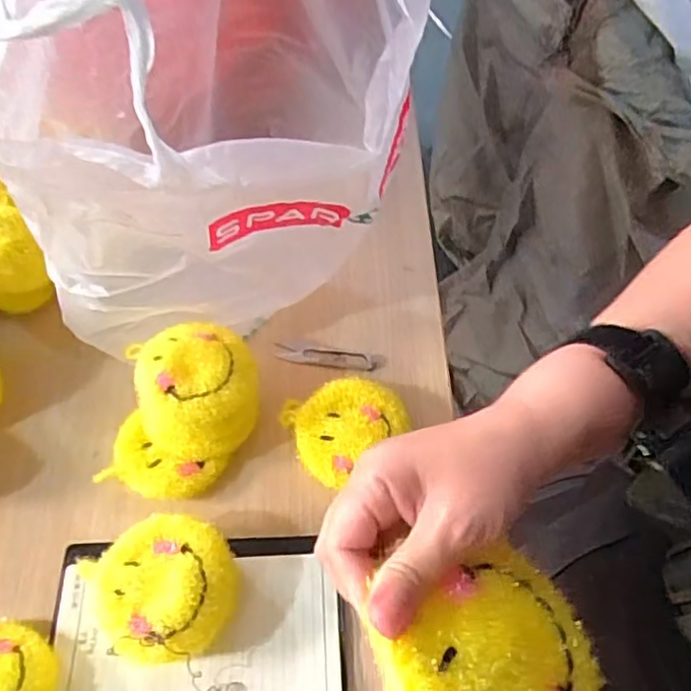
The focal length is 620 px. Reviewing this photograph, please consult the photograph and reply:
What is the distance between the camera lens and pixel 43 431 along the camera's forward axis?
0.651 m

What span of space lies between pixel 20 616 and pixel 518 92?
1.365 meters

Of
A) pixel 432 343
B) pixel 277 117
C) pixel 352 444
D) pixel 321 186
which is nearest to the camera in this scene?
pixel 321 186

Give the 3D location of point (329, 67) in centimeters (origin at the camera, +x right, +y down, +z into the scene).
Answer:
(-1.8, -31.4, 70.2)

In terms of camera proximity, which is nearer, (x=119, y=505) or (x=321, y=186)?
(x=321, y=186)

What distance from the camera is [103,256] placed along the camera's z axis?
527mm

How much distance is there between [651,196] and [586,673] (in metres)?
0.687

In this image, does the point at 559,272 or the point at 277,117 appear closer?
the point at 277,117

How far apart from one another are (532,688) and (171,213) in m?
0.379

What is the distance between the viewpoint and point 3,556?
585 mm

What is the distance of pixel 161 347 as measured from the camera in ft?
1.993

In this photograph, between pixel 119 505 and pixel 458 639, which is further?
pixel 119 505

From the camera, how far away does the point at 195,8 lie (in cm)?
60.6

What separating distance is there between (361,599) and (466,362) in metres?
1.101

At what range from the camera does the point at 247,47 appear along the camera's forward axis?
0.721 metres

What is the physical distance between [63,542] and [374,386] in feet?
1.100

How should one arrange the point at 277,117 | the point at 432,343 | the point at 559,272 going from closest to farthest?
1. the point at 432,343
2. the point at 277,117
3. the point at 559,272

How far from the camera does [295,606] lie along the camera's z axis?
56.8cm

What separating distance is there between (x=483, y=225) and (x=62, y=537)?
1372 millimetres

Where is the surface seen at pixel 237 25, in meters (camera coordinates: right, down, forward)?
(-0.122, -0.360, 0.701)

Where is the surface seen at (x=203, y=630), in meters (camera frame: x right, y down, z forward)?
(-0.116, 0.234, 0.511)

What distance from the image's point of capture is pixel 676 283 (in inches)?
13.10

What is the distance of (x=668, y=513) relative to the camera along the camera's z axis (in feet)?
0.980
